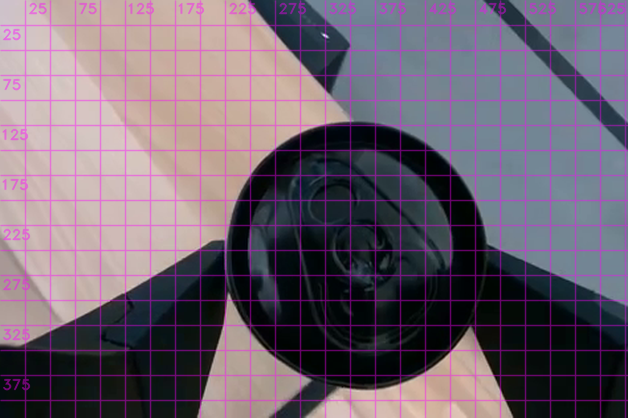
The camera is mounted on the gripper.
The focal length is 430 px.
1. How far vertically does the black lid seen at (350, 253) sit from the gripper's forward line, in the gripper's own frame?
1.1 cm up
